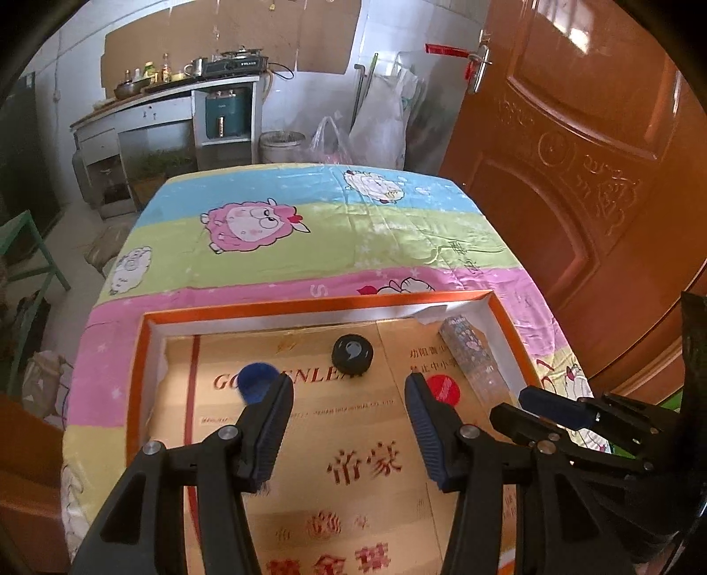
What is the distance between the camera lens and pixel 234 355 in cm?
18.7

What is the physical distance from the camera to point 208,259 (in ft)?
0.81

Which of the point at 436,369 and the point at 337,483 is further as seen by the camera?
the point at 436,369

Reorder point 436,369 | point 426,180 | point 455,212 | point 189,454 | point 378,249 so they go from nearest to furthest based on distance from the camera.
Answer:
point 189,454 → point 436,369 → point 378,249 → point 455,212 → point 426,180

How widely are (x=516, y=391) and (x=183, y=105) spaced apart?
1.61 m

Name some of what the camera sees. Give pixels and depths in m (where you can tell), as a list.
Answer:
- striped cartoon sheep cloth (335, 234): 0.295 m
- blue cap (256, 381): 0.167 m
- brown wooden door (574, 155)
- black round lid (352, 349): 0.195 m
- orange-rimmed cardboard box (318, 303): 0.196 m
- red cap (444, 388): 0.182 m

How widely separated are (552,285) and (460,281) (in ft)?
1.33

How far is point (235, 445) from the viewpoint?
0.233 ft

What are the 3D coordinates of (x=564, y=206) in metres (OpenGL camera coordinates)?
(0.471, 0.227, -0.428)

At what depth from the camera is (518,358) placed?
200 millimetres

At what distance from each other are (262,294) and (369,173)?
308 mm

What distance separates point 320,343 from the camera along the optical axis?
0.21 m

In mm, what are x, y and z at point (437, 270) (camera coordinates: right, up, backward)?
(94, 43, -286)

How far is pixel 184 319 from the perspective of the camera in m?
0.17

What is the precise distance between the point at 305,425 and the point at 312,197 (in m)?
0.29

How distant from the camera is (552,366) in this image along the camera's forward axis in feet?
0.76

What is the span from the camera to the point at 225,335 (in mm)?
196

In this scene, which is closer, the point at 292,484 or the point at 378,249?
the point at 292,484
